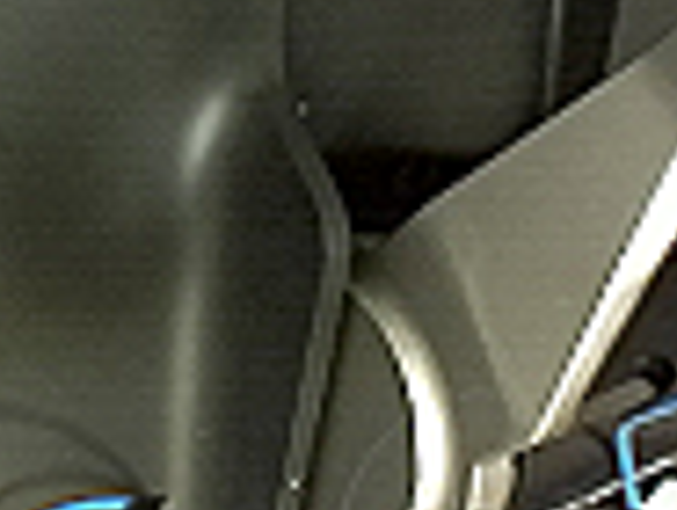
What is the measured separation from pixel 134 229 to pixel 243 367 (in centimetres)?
6.2

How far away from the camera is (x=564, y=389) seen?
0.185 meters

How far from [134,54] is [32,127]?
0.038 meters

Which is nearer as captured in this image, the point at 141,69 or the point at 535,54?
the point at 141,69

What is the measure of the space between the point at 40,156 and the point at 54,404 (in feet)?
0.267

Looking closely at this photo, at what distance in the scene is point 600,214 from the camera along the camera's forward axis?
0.176m

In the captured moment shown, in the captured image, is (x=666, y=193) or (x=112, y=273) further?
(x=112, y=273)

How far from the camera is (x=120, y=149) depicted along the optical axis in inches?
7.76

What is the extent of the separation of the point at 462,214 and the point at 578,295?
0.041m

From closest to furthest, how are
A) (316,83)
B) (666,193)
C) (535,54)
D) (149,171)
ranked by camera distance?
(666,193)
(149,171)
(316,83)
(535,54)

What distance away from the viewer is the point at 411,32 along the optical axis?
11.88 inches

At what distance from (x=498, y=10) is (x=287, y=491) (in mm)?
243

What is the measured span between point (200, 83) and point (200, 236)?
0.164 feet

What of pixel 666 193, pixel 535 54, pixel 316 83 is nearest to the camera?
pixel 666 193

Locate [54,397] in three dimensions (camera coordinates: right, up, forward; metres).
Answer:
(-0.093, -0.047, 0.203)

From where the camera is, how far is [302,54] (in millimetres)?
270

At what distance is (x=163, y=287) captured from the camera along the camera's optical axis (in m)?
0.216

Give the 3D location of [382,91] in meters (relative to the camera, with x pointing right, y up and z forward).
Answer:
(0.019, 0.073, 0.300)

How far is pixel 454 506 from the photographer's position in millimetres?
207

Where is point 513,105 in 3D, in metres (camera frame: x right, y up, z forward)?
(0.088, 0.076, 0.351)

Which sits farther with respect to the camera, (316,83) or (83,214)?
(316,83)

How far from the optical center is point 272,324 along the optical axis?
21.9cm

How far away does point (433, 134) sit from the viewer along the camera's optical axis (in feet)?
1.068
